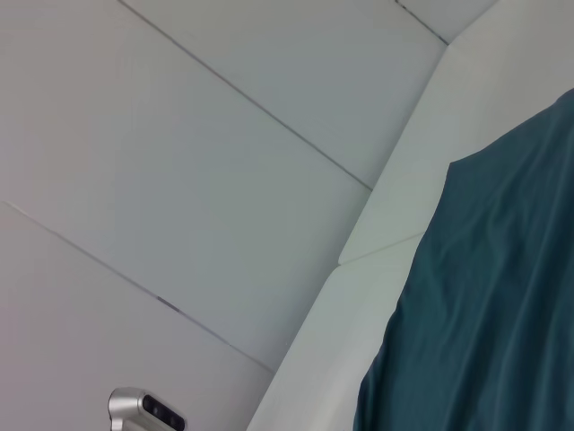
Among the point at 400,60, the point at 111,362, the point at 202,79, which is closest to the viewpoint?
the point at 111,362

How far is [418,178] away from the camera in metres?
0.874

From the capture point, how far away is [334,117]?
3.722ft

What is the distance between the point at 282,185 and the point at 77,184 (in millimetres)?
372

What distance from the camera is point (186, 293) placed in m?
0.977

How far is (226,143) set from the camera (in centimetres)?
104.5

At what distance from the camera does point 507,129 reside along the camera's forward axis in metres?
0.688

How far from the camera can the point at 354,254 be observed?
0.938 m

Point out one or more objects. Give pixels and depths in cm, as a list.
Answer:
- shirt (502, 297): 46.5 cm

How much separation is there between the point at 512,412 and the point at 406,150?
0.700 m

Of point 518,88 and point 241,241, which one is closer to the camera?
point 518,88

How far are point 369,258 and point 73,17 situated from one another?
0.678 metres

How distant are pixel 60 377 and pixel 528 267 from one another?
744 mm

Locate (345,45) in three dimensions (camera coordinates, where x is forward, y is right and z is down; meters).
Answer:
(1.171, 0.114, -0.372)

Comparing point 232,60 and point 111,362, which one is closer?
point 111,362

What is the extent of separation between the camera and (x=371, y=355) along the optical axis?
64.9 centimetres

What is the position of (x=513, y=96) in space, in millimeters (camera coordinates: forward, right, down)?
(733, 295, -163)

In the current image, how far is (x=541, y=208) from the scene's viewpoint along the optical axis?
1.648 ft
